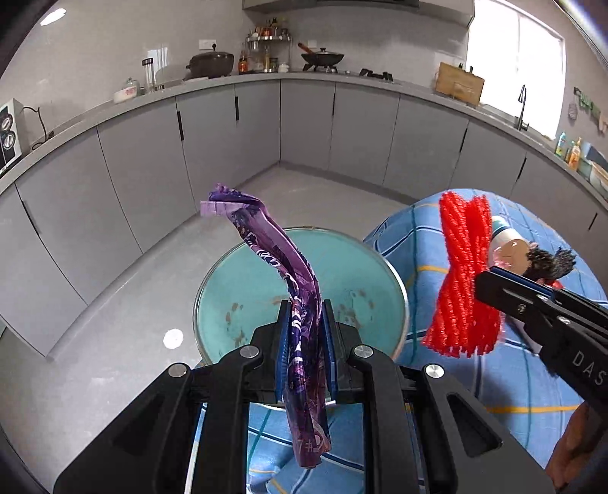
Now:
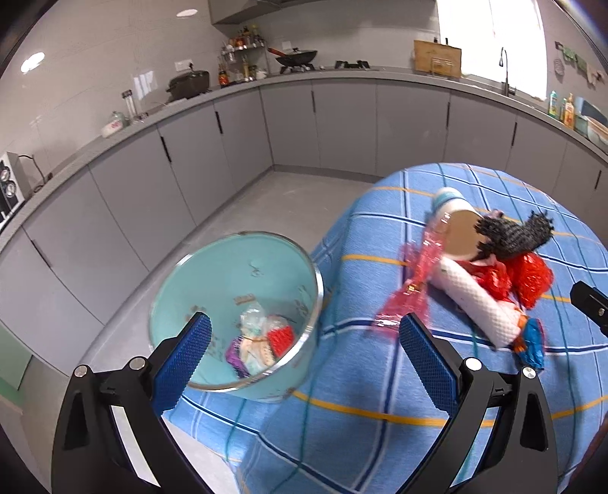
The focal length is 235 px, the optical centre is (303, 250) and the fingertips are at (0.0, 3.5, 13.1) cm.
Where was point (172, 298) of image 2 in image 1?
[215, 290]
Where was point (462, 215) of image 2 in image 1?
[517, 243]
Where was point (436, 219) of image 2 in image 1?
[497, 243]
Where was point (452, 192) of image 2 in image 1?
[502, 221]
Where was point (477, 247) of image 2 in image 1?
[525, 271]
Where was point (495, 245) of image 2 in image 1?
[541, 271]
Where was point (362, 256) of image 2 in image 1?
[438, 268]
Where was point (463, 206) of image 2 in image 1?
[516, 235]
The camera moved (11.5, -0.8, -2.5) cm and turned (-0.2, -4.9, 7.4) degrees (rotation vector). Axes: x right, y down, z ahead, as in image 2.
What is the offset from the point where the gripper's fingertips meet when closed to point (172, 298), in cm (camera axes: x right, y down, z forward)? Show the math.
In image 1: (215, 290)
Lens distortion: too large to triangulate
Depth by eye: about 29.1 cm
Right of the camera: about -18.6 cm
Down from the camera: about 6.8 cm
Offset = (right, down, depth) - fingertips = (-18.6, 6.8, 29.1) - (0.0, 3.5, 13.1) = (-18.6, 3.3, 16.0) cm
Would closing now pinch that exact spot? no
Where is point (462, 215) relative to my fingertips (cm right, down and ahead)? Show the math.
In image 1: (517, 243)
Lens distortion: too large to triangulate
Depth by eye: about 20.2 cm
Right of the camera: about 16.5 cm
Down from the camera: about -3.6 cm
Offset = (right, down, depth) - fingertips = (16.5, -3.6, 20.2) - (0.0, 3.5, 13.1) = (16.5, -7.1, 7.1) cm
Would closing now pinch that exact spot? no
